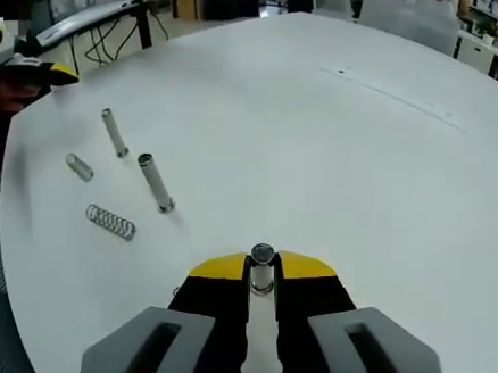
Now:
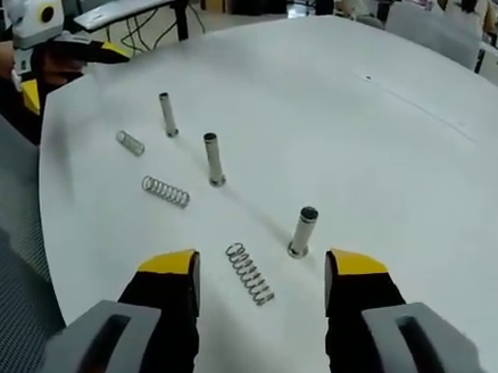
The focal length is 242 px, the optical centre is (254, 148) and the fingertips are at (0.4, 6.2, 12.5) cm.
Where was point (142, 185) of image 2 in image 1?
[87, 216]
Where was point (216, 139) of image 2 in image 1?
[152, 160]
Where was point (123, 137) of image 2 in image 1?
[73, 160]
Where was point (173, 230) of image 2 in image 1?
[119, 266]
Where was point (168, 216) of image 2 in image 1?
[115, 249]
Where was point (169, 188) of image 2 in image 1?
[114, 217]
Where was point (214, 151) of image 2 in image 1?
[153, 174]
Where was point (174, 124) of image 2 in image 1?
[122, 143]
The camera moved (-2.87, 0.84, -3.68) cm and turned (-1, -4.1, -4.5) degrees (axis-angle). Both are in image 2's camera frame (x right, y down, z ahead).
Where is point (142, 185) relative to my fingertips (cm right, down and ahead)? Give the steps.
In image 1: (87, 216)
Lens distortion: too large to triangulate
Estimated depth ≈ 23.0 cm
Right of the camera ≈ -11.6 cm
Down from the camera ≈ 3.9 cm
From the fingertips = (right, down, depth) - fingertips = (-11.6, 3.9, 23.0) - (0.4, 6.2, 12.5) = (-12.0, -2.3, 10.5) cm
If I closed now, would that point be between the fingertips? no
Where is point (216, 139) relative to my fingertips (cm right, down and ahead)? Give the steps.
In image 1: (152, 160)
Lens distortion: too large to triangulate
Estimated depth ≈ 20.3 cm
Right of the camera = (x - centre x) × depth / focal length = (216 - 254) × 20.3 / 242 = -3.2 cm
Down from the camera = (y - centre y) × depth / focal length = (139 - 148) × 20.3 / 242 = -0.8 cm
From the fingertips = (right, down, depth) - fingertips = (-3.2, -0.8, 20.3) - (0.4, 6.2, 12.5) = (-3.6, -7.0, 7.8) cm
If I closed now, would that point be between the fingertips? no
